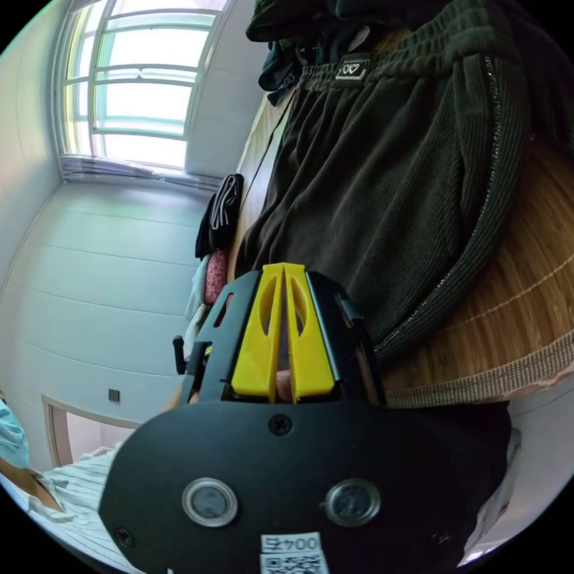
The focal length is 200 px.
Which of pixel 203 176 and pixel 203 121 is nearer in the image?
pixel 203 121

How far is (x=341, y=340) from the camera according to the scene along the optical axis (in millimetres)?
75

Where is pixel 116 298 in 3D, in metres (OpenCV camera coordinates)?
(-1.594, 0.129, 1.440)

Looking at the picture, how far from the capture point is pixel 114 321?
1357 mm

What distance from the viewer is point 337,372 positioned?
65 mm

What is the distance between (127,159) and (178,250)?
5.303ft

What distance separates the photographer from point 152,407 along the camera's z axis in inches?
48.03

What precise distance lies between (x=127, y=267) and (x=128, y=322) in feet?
1.889

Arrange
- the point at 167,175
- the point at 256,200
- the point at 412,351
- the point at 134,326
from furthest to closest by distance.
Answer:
the point at 167,175 → the point at 134,326 → the point at 256,200 → the point at 412,351

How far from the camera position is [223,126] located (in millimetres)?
1654

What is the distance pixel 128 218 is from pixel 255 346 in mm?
2672

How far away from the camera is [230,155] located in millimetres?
1983

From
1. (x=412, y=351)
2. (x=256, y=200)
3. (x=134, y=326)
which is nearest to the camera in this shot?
(x=412, y=351)

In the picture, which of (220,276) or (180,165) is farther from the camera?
(180,165)

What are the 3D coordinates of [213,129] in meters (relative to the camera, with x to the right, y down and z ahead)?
(-0.812, -1.714, 1.665)

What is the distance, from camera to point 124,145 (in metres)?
1.597

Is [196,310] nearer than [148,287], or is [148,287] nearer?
[196,310]

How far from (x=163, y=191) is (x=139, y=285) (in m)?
1.423

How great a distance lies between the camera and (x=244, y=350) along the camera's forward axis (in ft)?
0.237

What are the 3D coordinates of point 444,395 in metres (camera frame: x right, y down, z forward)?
(0.097, 0.069, 0.089)

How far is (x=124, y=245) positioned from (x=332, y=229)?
2.354 metres

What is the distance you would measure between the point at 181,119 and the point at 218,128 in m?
0.519

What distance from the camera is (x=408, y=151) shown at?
0.376ft
